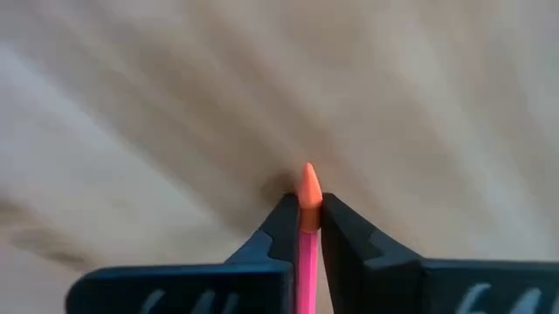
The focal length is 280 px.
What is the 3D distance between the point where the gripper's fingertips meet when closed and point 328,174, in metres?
0.01

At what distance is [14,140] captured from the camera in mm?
94

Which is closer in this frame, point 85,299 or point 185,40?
point 85,299

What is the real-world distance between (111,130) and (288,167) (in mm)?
64

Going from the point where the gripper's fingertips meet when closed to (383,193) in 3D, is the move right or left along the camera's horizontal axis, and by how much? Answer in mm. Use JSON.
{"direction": "right", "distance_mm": 31}

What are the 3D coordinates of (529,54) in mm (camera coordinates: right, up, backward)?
(95, 40, -109)

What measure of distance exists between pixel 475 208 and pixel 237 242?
0.357 ft

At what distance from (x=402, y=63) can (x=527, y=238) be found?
114 millimetres

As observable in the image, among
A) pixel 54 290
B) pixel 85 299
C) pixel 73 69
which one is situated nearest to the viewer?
pixel 85 299

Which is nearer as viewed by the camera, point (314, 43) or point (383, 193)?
point (314, 43)

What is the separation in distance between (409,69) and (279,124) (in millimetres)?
52

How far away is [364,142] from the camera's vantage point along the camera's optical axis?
4.38 inches

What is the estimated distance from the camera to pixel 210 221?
0.370 feet

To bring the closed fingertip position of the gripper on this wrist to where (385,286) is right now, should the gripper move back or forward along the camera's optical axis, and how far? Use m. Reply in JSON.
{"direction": "back", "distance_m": 0.062}

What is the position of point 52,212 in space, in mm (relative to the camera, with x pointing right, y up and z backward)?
(-86, -20, -103)

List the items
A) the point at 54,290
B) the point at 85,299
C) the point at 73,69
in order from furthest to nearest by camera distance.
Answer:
the point at 54,290, the point at 73,69, the point at 85,299

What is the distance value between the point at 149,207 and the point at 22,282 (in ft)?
0.19

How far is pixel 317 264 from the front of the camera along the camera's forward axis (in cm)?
12.4

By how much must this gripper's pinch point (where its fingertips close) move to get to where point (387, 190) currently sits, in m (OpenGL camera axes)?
(0.032, 0.005, -0.011)

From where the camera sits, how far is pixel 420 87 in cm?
10.7

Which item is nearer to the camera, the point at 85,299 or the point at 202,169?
the point at 85,299

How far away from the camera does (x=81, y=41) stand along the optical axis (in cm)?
8.7

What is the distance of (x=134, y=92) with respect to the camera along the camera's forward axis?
0.309 ft

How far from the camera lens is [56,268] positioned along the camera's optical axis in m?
0.11

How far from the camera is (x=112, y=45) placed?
0.09 m

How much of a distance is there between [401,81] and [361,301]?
80 millimetres

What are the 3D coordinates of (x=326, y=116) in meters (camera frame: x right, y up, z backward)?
(0.015, 0.015, -0.106)
